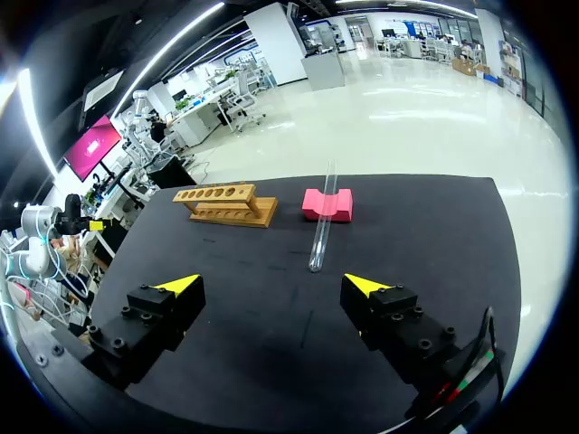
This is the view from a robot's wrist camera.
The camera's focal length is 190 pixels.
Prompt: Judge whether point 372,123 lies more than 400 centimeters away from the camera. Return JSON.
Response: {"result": false}

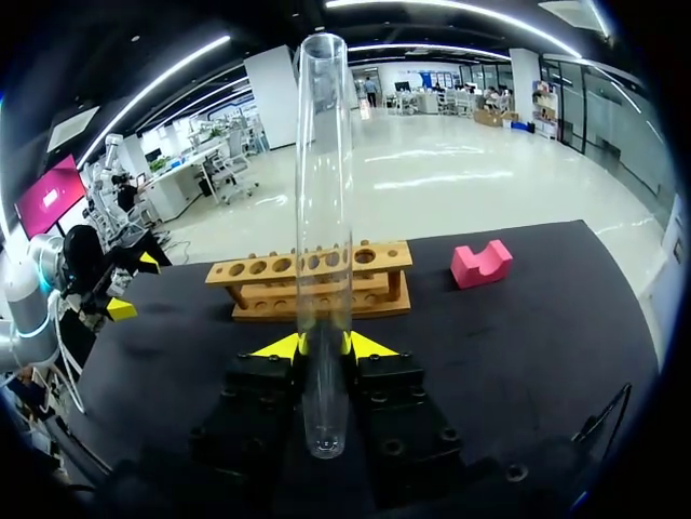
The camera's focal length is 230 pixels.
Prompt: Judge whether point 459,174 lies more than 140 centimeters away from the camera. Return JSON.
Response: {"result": true}

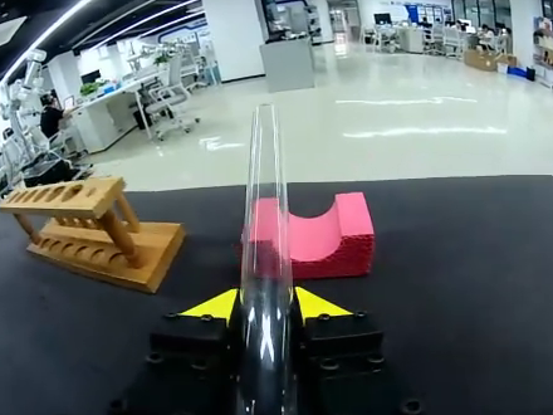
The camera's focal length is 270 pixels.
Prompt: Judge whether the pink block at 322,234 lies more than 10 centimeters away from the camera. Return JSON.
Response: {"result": true}

